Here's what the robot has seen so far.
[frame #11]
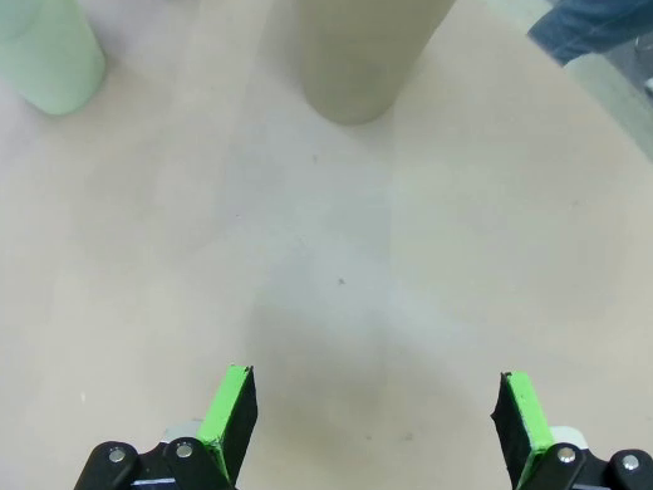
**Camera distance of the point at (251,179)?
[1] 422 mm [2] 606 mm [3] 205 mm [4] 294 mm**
[4]

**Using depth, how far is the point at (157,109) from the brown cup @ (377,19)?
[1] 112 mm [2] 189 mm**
[2]

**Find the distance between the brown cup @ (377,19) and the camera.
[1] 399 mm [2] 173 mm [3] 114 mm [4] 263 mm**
[2]

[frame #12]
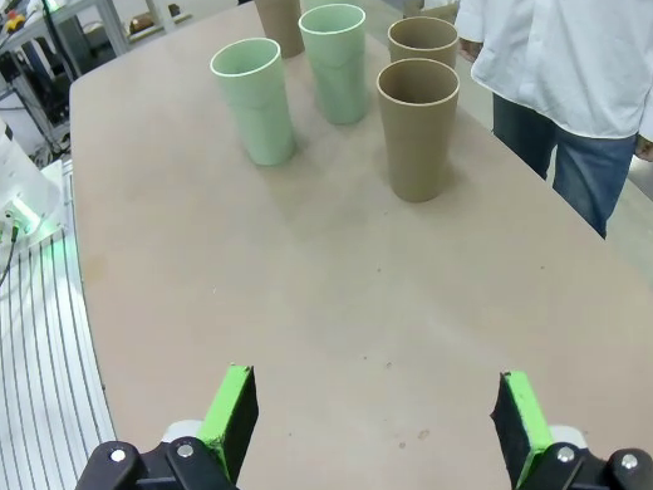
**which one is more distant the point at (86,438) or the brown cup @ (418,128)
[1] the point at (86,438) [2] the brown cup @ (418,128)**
[1]

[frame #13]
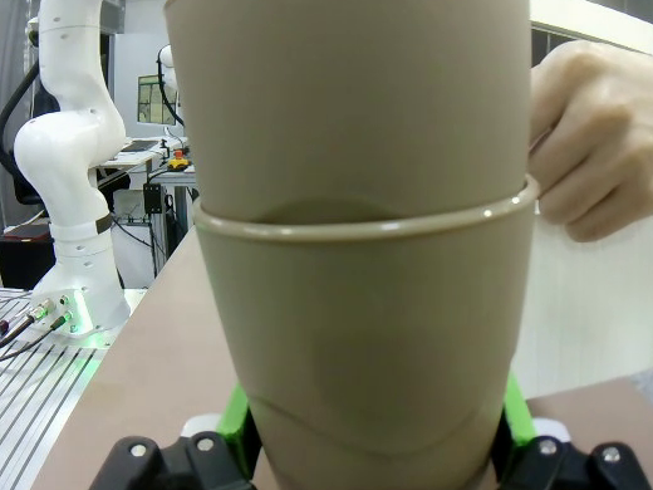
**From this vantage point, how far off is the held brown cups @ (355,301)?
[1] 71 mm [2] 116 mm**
[1]

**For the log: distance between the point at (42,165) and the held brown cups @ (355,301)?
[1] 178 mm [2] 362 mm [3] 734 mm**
[3]

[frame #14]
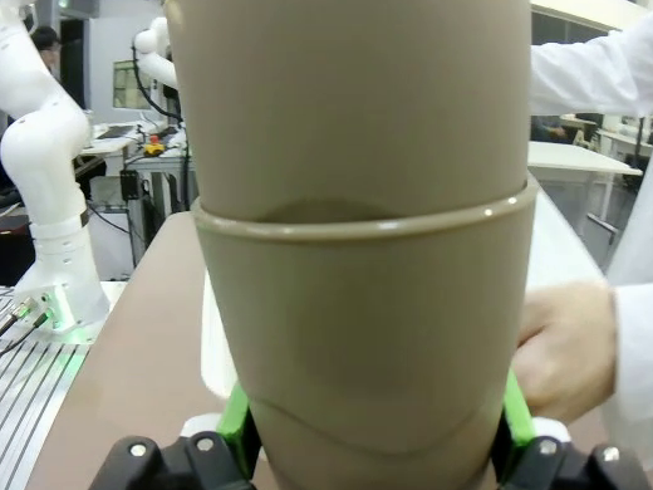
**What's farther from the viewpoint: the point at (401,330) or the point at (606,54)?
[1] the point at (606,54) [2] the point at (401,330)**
[1]

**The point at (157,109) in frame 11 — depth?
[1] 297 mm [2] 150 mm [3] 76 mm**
[1]

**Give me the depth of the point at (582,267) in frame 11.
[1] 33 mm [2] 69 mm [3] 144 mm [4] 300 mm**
[4]

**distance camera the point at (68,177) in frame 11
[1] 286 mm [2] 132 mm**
[1]

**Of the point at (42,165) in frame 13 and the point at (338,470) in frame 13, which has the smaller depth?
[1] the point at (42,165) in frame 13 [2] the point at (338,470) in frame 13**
[2]

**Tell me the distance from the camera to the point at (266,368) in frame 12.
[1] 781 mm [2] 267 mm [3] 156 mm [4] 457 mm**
[4]

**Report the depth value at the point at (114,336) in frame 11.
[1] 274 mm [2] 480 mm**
[1]

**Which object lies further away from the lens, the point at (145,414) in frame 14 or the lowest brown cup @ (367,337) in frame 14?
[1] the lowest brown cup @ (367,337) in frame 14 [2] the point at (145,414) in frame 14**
[2]

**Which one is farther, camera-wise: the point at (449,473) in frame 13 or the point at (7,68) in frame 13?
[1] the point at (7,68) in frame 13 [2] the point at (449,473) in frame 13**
[1]

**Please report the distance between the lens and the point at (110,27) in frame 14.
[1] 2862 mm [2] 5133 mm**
[2]

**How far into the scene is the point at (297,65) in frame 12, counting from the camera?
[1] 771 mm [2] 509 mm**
[1]

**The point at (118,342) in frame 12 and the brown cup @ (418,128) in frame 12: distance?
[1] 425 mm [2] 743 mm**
[1]

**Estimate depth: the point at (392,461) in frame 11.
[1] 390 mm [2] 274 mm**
[2]

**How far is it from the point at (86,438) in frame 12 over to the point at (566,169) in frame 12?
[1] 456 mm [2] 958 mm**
[2]

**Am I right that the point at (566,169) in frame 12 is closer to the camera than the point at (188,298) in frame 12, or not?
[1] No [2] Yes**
[1]

